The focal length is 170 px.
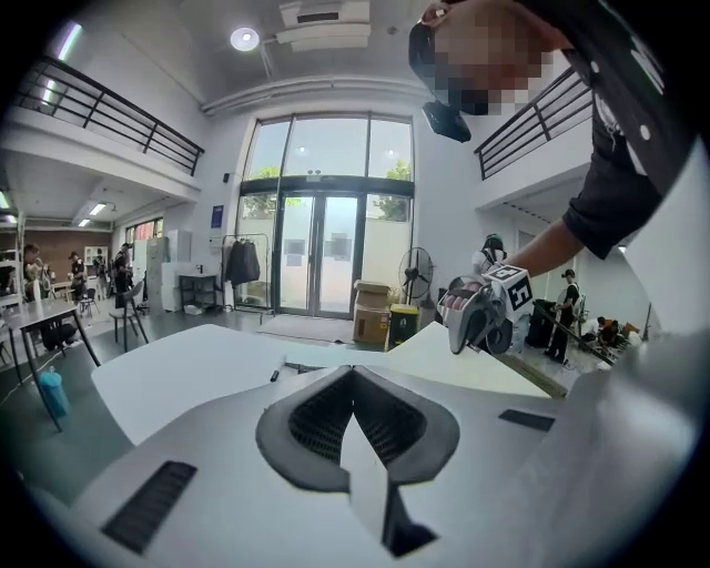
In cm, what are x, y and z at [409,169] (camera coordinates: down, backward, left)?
(-214.1, -261.7, -103.8)

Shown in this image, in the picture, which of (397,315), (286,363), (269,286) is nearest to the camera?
(286,363)

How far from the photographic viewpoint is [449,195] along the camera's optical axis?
7.987 ft

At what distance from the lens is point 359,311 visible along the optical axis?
7.181 ft

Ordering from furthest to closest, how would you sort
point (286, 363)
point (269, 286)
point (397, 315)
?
point (269, 286) > point (397, 315) > point (286, 363)

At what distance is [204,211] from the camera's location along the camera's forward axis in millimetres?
2470

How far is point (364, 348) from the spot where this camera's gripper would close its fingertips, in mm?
2069

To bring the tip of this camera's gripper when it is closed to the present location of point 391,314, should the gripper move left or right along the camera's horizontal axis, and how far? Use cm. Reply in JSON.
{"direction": "right", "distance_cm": 49.0}

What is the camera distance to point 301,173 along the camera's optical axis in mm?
2645

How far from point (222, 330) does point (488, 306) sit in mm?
868

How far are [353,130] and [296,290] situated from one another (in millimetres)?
3231

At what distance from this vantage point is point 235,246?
91.04 inches

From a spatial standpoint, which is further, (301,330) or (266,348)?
(301,330)

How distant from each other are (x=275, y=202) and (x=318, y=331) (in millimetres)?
2372

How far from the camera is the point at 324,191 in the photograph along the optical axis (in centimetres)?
266.2

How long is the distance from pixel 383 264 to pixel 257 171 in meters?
3.020

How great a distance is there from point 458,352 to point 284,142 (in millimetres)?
4011

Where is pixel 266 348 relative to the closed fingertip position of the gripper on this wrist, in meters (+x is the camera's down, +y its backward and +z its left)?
(0.158, -0.407, 0.299)

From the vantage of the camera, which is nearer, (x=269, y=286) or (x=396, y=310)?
(x=396, y=310)

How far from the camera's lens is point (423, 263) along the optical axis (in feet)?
8.360

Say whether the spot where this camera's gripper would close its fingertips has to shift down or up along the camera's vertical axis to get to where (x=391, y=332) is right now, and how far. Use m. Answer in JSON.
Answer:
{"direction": "down", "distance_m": 0.552}

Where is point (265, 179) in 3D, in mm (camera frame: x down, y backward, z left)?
(-2001, -2617, 1615)

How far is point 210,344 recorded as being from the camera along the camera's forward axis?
481 mm

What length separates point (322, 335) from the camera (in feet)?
7.598

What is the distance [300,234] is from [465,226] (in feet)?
9.437

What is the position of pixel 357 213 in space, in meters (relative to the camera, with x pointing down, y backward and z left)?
(-1.253, -2.746, -0.085)

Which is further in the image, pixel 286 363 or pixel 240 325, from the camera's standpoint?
pixel 240 325
